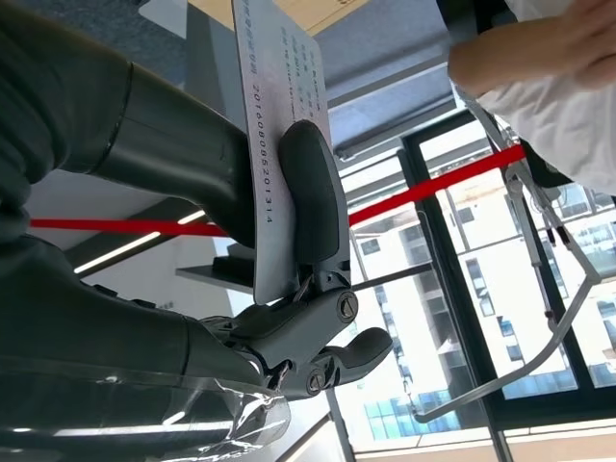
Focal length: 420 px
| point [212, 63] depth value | 125 centimetres. |
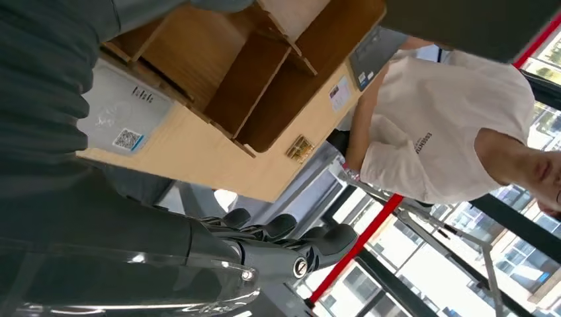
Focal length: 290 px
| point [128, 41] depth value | 20 centimetres. |
